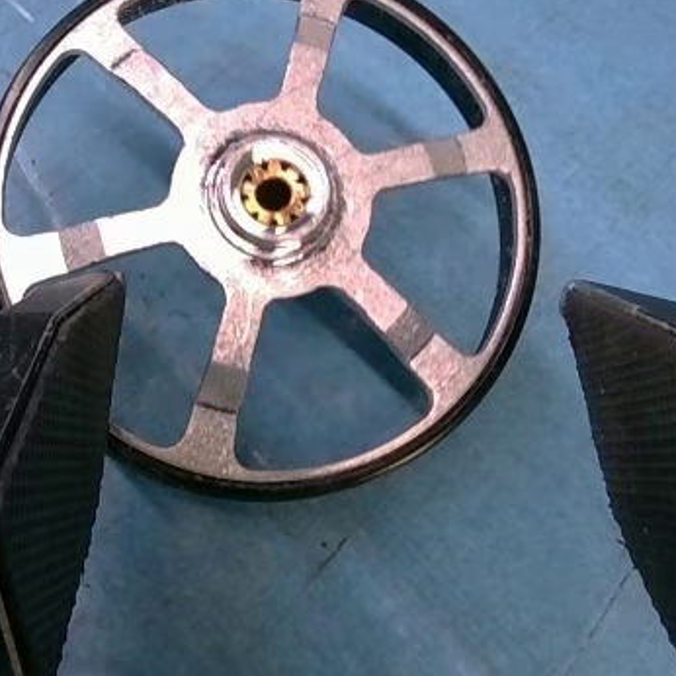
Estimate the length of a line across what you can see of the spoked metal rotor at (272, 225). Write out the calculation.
Real size ≈ 8.6 cm
Endpoints: (84, 2), (446, 432)
Size in pixels = sqrt((446 - 84)^2 + (432 - 2)^2) = 562 px
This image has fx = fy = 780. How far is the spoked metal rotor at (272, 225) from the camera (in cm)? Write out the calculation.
Distance = focal length * real size / size in pixels = 780 * 8.6 / 562 = 11.9 cm
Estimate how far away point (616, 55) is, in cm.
17.8
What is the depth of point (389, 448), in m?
0.12
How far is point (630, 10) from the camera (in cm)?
18.7
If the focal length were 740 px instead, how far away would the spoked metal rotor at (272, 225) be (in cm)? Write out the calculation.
Distance = focal length * real size / size in pixels = 740 * 8.6 / 562 = 11.3 cm
